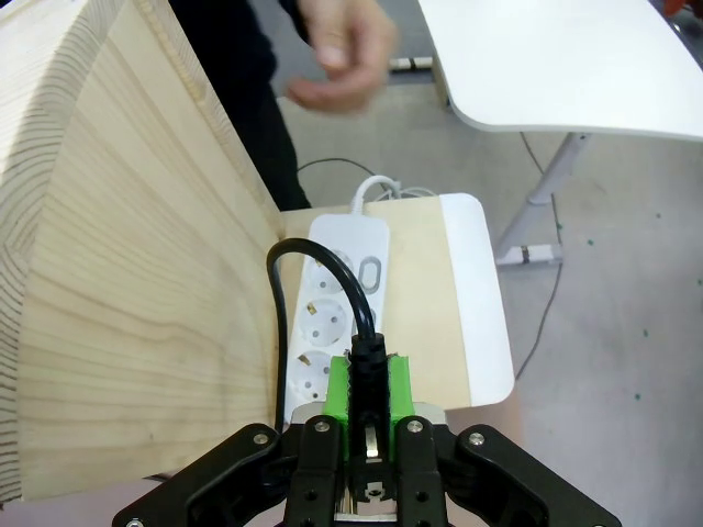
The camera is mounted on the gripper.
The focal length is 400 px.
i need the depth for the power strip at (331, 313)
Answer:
Approximately 31.3 centimeters.
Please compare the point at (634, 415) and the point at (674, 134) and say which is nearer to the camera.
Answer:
The point at (674, 134).
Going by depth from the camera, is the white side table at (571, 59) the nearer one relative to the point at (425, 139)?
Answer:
Yes.
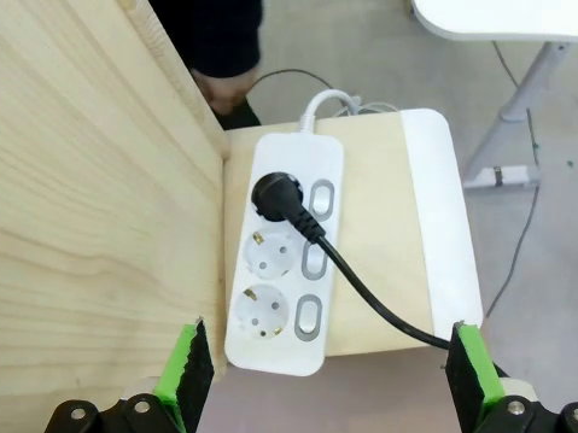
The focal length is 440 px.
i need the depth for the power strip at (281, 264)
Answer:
Approximately 30.6 centimeters.
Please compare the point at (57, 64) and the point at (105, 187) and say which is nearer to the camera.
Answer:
The point at (57, 64).
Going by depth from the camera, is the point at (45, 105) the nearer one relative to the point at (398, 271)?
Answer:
Yes.
